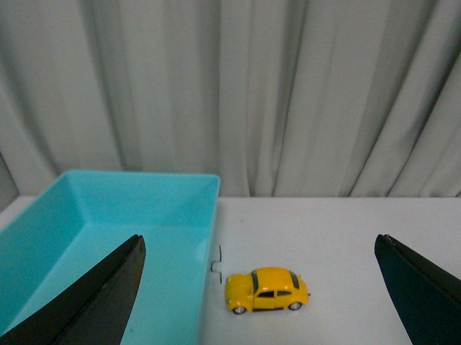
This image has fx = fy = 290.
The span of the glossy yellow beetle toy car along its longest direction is 10.5 cm.
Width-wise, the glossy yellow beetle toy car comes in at 4.9 cm.
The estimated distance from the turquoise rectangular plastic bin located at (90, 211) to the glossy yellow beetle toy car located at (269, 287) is 32.0 cm.
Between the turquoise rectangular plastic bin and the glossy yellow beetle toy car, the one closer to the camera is the glossy yellow beetle toy car.
